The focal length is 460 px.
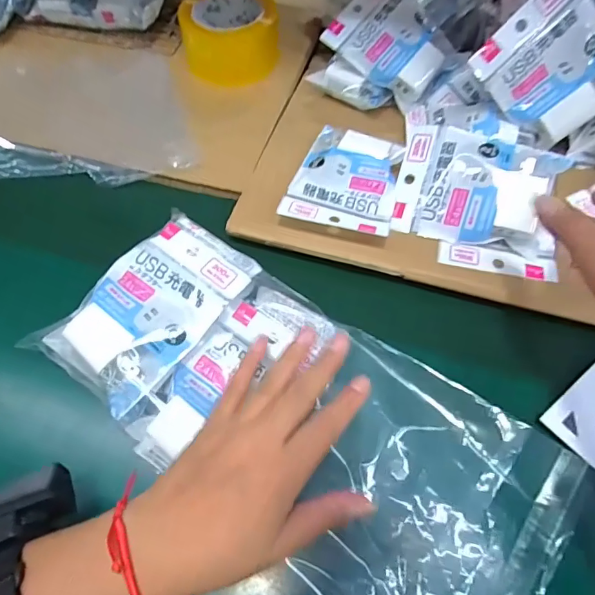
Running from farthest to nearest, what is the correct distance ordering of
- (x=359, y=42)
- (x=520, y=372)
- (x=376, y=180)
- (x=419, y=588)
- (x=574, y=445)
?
1. (x=359, y=42)
2. (x=376, y=180)
3. (x=520, y=372)
4. (x=574, y=445)
5. (x=419, y=588)

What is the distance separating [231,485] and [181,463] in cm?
3.6

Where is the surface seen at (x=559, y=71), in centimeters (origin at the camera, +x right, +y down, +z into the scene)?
(23.3, -20.2, 43.1)

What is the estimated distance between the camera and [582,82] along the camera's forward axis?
433 millimetres

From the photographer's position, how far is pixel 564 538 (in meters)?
0.31

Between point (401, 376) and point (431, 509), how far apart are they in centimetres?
9.5

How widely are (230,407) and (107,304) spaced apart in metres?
0.12

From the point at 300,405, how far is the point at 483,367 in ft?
0.61

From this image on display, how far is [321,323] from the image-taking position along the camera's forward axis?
0.36 m

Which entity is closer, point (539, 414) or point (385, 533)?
point (385, 533)

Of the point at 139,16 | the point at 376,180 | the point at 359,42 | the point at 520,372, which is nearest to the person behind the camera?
the point at 520,372

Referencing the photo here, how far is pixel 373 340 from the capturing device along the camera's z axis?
1.223 feet

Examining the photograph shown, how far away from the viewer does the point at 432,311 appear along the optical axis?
40.6cm

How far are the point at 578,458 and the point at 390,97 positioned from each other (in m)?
0.39

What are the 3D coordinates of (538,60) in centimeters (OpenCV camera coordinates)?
(21.3, -21.0, 42.6)

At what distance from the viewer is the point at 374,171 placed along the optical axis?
1.387 feet

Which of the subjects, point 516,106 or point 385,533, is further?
point 516,106

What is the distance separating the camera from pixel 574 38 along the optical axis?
0.42m

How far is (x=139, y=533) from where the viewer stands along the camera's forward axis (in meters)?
0.23

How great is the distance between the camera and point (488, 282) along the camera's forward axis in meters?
0.40

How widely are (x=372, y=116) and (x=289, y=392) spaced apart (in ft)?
1.17

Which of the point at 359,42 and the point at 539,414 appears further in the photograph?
the point at 359,42

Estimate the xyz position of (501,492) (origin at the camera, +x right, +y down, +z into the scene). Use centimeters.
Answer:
(14.1, 13.5, 32.1)
